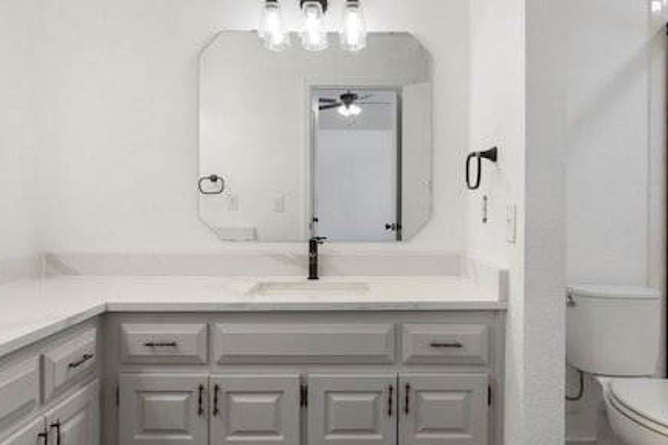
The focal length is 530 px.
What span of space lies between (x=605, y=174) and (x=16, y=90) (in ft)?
8.30

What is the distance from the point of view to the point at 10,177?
7.15 feet

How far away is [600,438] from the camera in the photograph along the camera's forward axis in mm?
2170

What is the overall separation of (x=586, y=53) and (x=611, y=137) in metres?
0.39

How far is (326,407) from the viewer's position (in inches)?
72.2

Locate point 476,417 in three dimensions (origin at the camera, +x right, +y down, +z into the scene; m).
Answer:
(0.49, 0.67, 1.82)

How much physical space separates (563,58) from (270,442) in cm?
157

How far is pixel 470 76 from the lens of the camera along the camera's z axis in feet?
7.60

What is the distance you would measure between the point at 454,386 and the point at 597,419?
0.84 metres

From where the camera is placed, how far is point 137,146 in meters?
2.39

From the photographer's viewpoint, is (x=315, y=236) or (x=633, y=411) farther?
(x=315, y=236)

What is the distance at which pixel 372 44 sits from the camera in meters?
2.34

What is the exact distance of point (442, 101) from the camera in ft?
7.75

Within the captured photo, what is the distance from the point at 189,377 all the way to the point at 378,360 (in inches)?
25.2

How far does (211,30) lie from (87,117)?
667mm

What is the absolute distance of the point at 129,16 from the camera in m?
2.36

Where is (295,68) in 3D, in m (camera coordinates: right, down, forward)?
(-0.17, -0.68, 2.36)

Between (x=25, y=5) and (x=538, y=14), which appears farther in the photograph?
(x=25, y=5)

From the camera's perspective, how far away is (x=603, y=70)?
230cm

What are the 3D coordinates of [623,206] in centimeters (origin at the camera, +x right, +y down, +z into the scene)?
(130, -7, 233)

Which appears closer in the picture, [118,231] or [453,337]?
[453,337]
